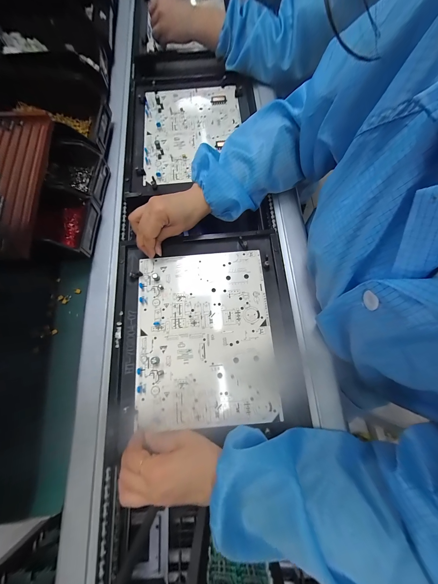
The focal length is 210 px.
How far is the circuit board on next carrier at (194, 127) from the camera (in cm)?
45.5
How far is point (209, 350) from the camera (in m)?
0.330
